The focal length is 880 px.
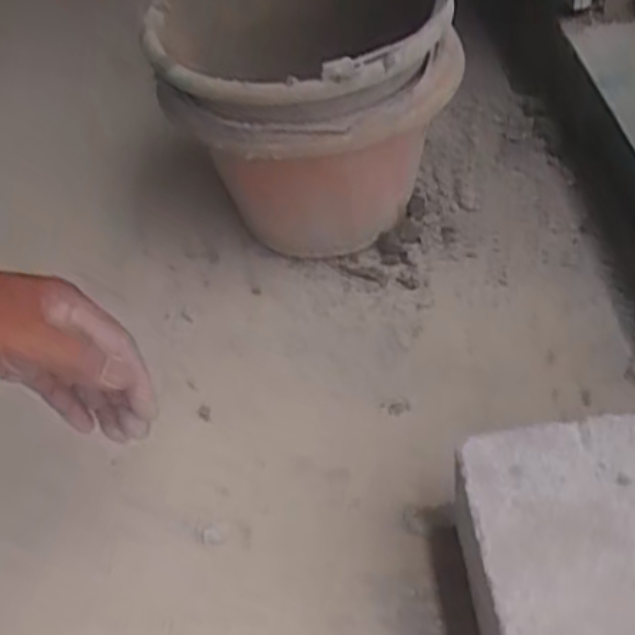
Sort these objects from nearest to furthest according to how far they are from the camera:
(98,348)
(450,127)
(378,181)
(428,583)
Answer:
(98,348), (428,583), (378,181), (450,127)

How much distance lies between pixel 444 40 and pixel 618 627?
1.395 feet

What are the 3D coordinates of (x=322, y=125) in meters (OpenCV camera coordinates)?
(0.004, -0.134, 0.617)

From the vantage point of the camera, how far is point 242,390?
715 millimetres

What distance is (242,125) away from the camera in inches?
25.32

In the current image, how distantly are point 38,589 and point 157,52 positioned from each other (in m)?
0.406

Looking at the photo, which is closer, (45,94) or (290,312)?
(290,312)

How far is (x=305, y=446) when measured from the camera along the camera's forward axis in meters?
0.663

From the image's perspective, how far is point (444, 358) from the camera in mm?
697

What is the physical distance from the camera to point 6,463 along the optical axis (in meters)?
0.677

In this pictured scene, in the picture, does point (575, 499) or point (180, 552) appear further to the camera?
point (180, 552)

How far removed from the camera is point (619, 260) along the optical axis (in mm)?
729

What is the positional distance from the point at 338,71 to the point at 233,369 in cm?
26.3

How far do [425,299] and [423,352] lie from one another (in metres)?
0.059

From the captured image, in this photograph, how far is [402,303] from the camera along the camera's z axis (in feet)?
2.472

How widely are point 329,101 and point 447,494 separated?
0.935ft

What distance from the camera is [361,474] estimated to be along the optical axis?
2.102 feet

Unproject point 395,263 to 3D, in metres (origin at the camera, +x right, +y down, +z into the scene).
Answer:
(0.069, -0.048, 0.778)

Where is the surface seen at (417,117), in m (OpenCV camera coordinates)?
(0.074, -0.149, 0.655)

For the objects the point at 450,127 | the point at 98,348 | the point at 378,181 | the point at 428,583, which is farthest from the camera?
the point at 450,127

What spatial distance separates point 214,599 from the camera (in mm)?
593

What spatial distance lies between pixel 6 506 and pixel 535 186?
536mm

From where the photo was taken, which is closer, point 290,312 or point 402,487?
point 402,487
